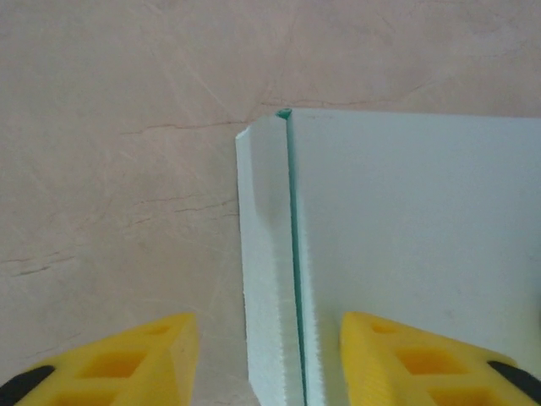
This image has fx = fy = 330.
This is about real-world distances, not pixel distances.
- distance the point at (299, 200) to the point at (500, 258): 7.8 centimetres
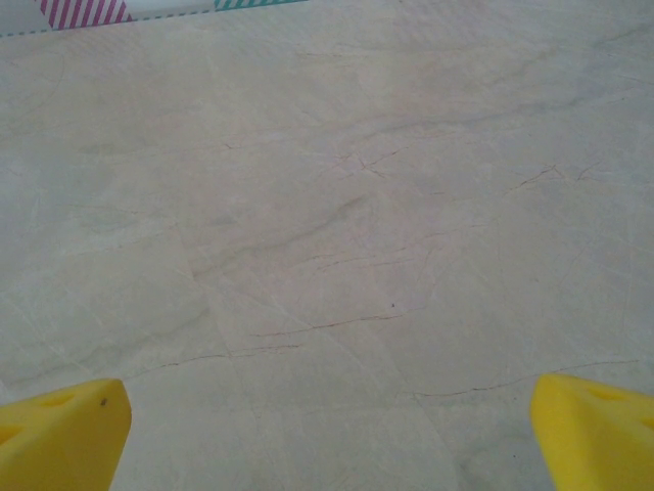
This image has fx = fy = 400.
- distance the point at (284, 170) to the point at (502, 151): 12.2 centimetres
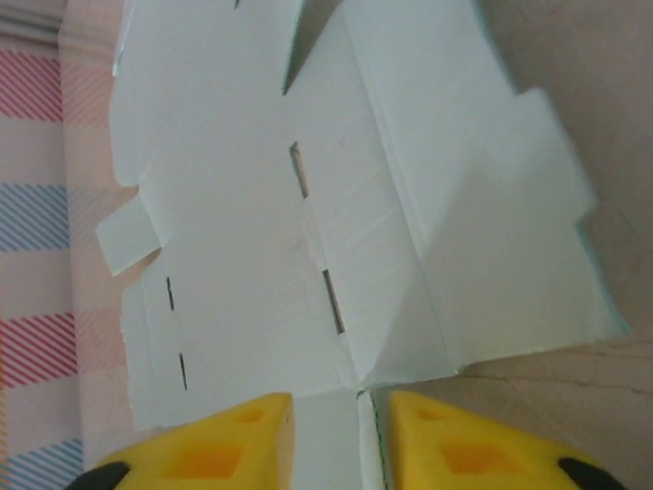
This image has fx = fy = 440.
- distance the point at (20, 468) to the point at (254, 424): 66.2 centimetres
